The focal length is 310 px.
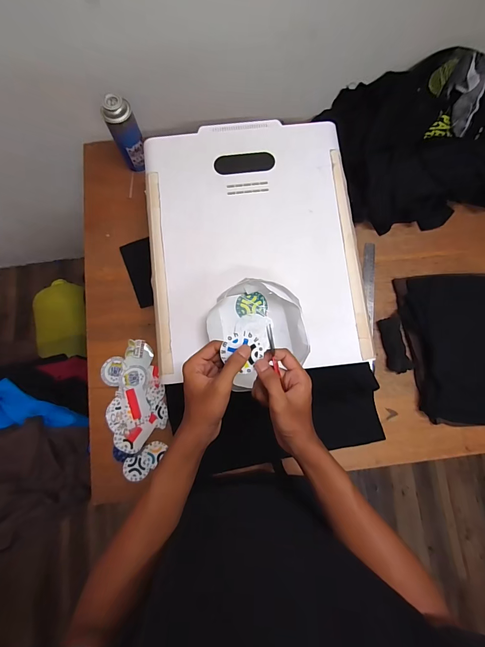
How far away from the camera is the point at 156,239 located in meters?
0.609

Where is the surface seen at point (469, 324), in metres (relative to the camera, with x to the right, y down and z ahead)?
(0.557, 0.002, 0.766)

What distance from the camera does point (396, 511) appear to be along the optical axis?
4.604ft

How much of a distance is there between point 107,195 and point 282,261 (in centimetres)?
51.1

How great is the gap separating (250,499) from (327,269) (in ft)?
1.375

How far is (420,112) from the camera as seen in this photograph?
71.1cm

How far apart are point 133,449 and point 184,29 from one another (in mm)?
916

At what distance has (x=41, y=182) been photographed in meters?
1.486

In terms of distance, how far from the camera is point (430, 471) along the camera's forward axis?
141.4cm

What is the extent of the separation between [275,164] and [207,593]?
2.292 feet

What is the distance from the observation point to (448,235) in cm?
79.3

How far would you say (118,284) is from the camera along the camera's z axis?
2.475ft

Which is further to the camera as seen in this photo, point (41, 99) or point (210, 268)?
point (41, 99)

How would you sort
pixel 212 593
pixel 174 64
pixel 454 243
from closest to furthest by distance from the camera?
1. pixel 212 593
2. pixel 174 64
3. pixel 454 243

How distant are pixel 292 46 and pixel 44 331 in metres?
1.378

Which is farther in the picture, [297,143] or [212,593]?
[297,143]

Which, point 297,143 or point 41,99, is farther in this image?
point 41,99

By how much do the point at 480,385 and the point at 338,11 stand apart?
37.46 inches

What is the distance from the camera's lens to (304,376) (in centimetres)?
41.4

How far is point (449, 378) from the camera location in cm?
75.3

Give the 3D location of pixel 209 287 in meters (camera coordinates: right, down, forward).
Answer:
(-0.064, -0.068, 0.598)

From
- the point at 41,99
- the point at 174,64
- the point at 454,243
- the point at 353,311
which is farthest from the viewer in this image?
the point at 41,99

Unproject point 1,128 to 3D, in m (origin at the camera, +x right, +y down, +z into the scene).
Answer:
(-0.978, -0.789, 1.265)
